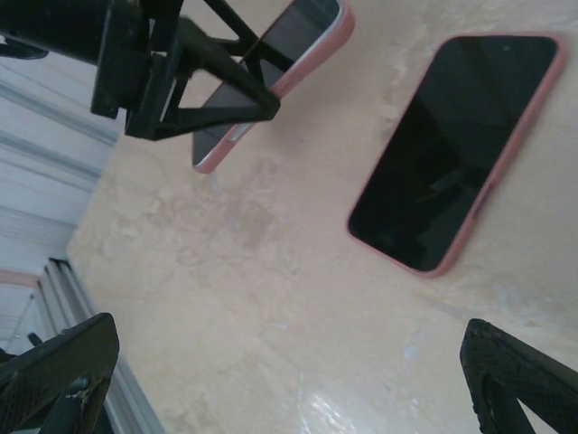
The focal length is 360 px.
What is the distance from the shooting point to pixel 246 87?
199 millimetres

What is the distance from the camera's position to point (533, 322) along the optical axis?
167 mm

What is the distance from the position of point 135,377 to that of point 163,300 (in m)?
0.08

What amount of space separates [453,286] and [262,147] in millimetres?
213

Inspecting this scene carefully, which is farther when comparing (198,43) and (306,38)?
(306,38)

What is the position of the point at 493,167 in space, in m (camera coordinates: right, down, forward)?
(0.112, -0.025, 0.191)

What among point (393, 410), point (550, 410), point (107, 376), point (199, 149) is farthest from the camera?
point (199, 149)

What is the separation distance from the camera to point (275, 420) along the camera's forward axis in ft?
0.79

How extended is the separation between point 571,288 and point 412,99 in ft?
0.47

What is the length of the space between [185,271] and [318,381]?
0.613ft

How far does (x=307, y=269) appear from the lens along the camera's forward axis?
263 millimetres

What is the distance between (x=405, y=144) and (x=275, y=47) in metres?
0.11

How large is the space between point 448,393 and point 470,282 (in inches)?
2.29

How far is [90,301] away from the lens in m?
0.50

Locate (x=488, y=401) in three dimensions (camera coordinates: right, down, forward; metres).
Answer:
(0.047, 0.043, 0.082)

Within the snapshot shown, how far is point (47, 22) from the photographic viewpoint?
0.17m

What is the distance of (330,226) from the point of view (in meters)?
0.26

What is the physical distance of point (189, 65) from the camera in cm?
17.5

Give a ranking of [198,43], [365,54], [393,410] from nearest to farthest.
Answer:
[198,43]
[393,410]
[365,54]

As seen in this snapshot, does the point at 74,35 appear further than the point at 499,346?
Yes

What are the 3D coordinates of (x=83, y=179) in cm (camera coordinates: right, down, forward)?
(-37.7, -6.5, 65.5)

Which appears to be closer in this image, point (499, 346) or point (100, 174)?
point (499, 346)

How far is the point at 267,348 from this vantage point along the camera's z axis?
264mm
